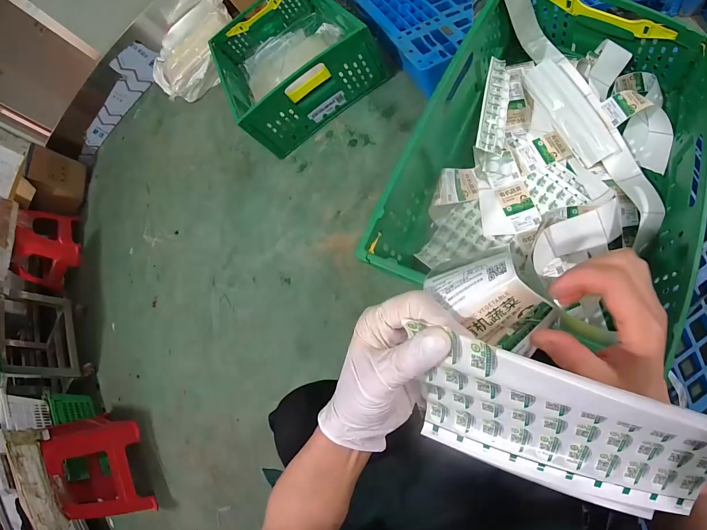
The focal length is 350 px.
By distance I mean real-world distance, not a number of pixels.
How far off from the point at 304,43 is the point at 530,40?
2.515 feet

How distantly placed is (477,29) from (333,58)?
42.0 cm

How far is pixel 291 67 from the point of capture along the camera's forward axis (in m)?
1.016

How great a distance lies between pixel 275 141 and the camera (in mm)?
900

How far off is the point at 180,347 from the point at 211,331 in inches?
6.29

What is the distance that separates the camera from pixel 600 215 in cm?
42.5

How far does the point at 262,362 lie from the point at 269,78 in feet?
2.863

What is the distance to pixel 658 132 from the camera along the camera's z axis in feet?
1.393

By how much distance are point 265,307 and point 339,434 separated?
695mm

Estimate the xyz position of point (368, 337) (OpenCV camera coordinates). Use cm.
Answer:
(0.9, 4.5, 21.8)

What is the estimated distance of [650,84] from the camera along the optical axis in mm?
422

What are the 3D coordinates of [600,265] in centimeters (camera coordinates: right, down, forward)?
(13.7, -0.1, 16.3)

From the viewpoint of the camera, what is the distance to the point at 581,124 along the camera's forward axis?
470 millimetres

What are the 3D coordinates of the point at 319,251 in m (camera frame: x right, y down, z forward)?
(-0.083, -0.034, 0.859)

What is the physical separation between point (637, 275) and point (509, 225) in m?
0.397

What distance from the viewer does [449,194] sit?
0.537 metres

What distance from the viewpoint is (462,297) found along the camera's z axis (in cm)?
19.1

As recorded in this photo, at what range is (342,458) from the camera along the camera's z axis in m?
0.245
